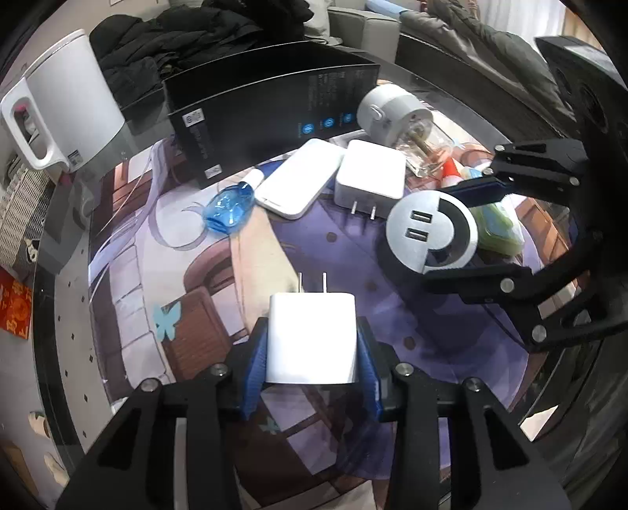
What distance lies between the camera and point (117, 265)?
0.142 metres

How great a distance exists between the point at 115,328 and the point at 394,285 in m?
0.189

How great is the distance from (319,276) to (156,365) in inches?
4.55

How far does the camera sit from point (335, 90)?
0.519 ft

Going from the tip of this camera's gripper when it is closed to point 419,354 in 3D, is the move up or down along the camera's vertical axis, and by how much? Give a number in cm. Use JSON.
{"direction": "down", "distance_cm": 1.8}

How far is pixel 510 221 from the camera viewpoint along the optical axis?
0.141 meters

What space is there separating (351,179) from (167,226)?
138 mm

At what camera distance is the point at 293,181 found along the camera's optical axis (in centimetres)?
16.6

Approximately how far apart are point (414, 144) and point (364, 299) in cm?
12.7

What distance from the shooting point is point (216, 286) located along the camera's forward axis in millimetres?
137

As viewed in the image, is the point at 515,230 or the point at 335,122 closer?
the point at 515,230

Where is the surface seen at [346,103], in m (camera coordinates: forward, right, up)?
(0.176, 0.029, 0.136)

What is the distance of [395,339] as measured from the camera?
12.4 centimetres

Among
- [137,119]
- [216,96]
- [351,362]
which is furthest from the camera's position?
[137,119]

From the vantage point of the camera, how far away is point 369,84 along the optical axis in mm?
167

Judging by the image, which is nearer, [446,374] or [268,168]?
[446,374]

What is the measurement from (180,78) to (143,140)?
0.108 m

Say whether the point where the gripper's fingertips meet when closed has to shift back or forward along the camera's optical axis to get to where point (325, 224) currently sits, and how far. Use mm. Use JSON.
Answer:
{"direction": "forward", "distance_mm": 27}

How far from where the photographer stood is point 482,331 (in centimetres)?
12.3

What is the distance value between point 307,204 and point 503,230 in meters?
0.148

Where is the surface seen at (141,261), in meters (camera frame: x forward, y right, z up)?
(0.144, -0.125, -0.001)

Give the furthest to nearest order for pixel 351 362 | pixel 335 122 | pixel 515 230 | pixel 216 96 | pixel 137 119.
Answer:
pixel 137 119 → pixel 335 122 → pixel 515 230 → pixel 216 96 → pixel 351 362

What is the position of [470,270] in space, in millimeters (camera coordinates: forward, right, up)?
(99, 77, -5)

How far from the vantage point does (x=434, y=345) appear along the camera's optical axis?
0.399ft

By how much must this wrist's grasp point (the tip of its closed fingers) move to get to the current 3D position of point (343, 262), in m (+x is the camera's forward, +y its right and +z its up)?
(0.015, 0.019, 0.034)

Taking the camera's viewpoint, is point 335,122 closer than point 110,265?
No

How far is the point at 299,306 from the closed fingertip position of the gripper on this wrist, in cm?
2.8
